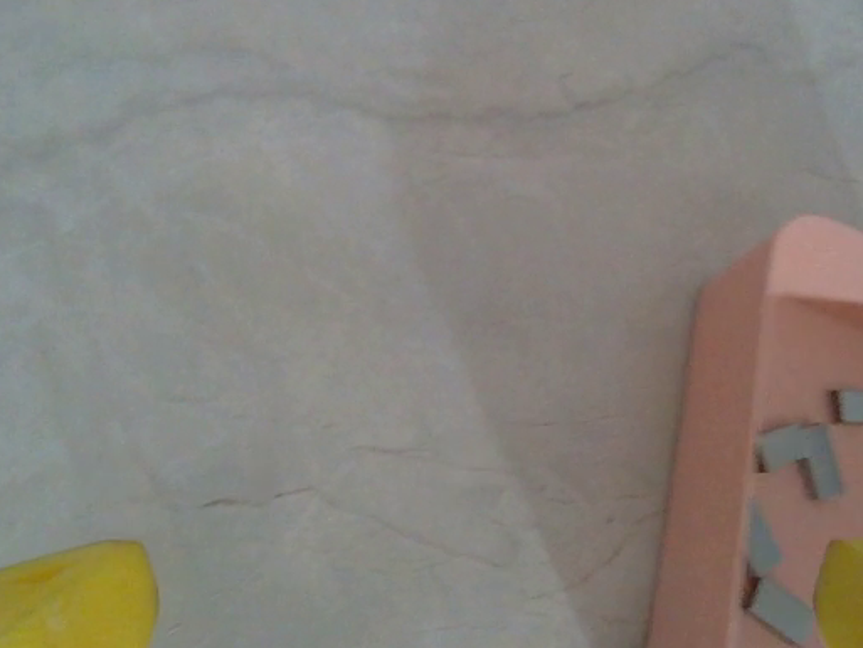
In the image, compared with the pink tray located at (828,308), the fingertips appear lower.
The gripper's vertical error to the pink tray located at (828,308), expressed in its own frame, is 32 millimeters down.
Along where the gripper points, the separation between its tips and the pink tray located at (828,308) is 161 millimeters.
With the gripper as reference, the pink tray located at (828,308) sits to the right.
